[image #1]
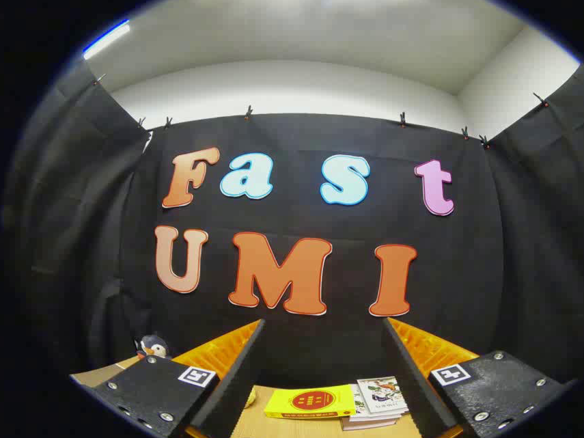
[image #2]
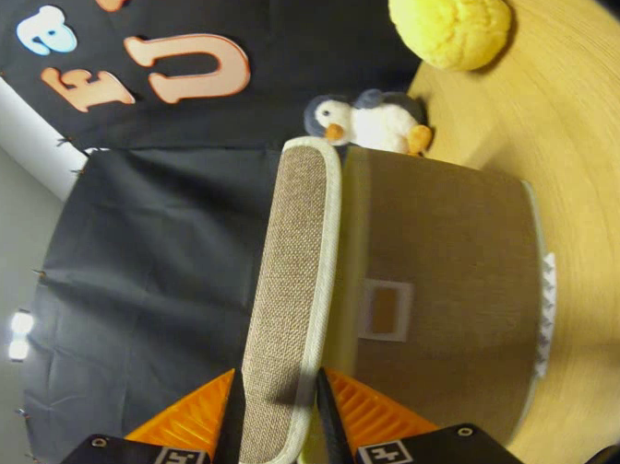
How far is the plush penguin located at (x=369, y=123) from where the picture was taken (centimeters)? around 45.3 cm
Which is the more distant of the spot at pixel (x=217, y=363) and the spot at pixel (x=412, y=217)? the spot at pixel (x=217, y=363)
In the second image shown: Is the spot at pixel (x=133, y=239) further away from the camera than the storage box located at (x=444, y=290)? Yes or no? yes
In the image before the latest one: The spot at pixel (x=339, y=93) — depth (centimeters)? around 132.0 cm
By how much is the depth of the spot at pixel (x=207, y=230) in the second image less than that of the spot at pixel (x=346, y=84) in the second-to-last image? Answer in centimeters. 37.8 cm
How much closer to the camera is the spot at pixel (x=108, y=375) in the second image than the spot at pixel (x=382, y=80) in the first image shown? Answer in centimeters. 63.0 cm
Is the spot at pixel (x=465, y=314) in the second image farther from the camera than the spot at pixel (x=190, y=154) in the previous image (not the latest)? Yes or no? no
